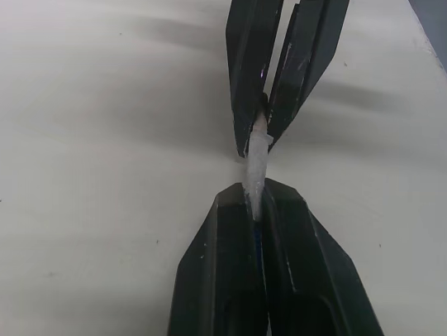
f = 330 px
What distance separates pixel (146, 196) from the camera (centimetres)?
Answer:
9.6 centimetres
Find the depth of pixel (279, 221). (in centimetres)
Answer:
7.0 centimetres
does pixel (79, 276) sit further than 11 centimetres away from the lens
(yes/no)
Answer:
no
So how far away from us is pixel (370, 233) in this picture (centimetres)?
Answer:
9.7 centimetres
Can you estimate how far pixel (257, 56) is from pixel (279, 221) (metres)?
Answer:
0.053 metres
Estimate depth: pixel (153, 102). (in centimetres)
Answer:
11.6 centimetres
